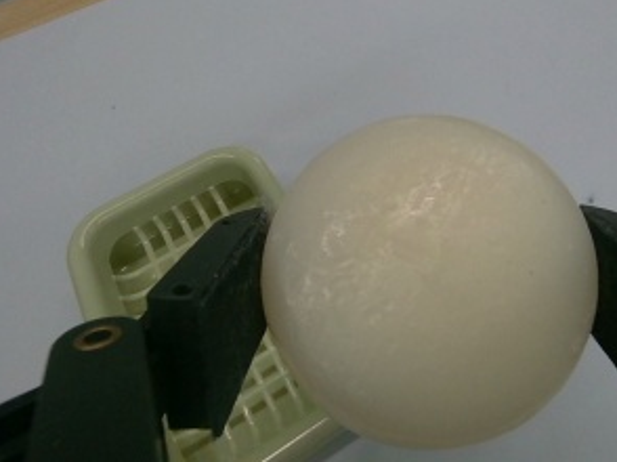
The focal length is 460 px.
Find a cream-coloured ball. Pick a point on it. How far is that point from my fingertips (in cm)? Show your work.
Where the fingertips would meet: at (414, 240), depth ~ 11.4 cm
Cream-coloured ball: at (429, 276), depth ~ 7.5 cm
Ahead = object depth - fingertip depth = 7.5 - 11.4 = -3.9 cm
Right of the fingertips ~ -0.1 cm
Down from the fingertips ~ 0.3 cm
Total distance = sqrt(ahead**2 + right**2 + down**2) = sqrt((-3.9)**2 + (-0.1)**2 + 0.3**2) = 3.9 cm
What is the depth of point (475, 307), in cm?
7.4
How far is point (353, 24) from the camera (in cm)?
26.7
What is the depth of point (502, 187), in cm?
8.0
